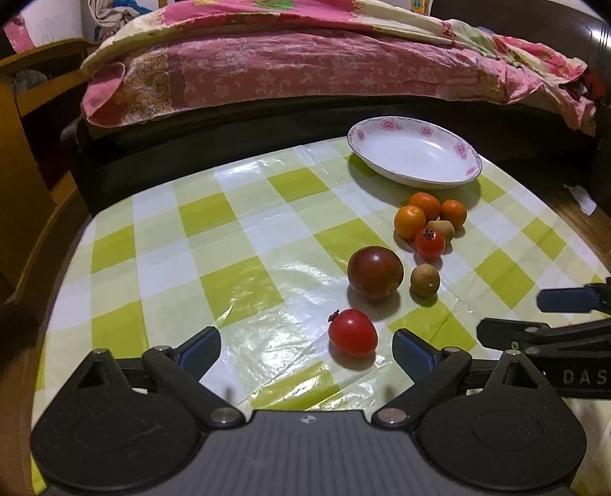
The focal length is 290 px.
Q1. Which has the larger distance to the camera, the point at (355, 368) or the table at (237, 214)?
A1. The table at (237, 214).

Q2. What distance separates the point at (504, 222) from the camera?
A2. 27.3 cm.

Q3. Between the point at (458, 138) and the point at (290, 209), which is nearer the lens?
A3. The point at (290, 209).

